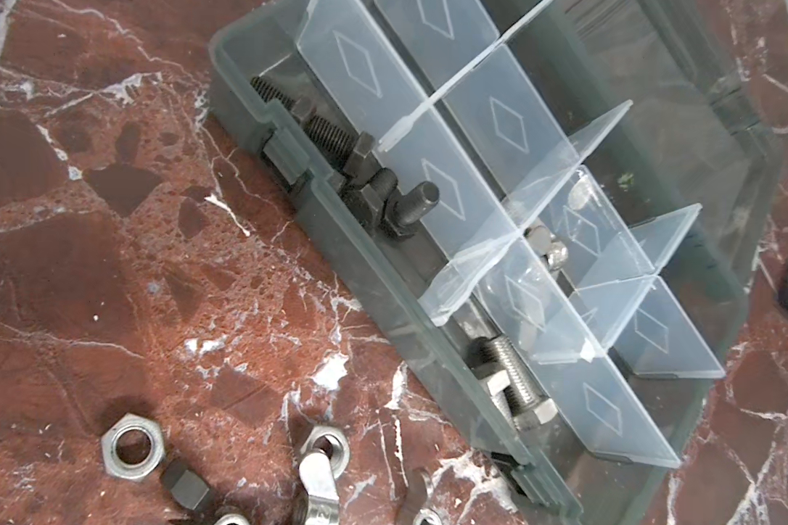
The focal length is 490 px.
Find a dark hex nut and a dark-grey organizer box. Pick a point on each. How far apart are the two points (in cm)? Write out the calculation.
Dark hex nut: pixel (189, 488), depth ≈ 20.1 cm
Dark-grey organizer box: pixel (624, 22), depth ≈ 38.6 cm
Difference in the image plane ≈ 40.3 cm
Depth difference = 38.6 - 20.1 = 18.5 cm
Total distance = √(difference in the image plane² + depth difference²) = √(40.3² + 18.5²) = 44.3 cm
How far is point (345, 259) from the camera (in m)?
0.24
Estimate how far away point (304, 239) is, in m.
0.26
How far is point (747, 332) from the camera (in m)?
0.39
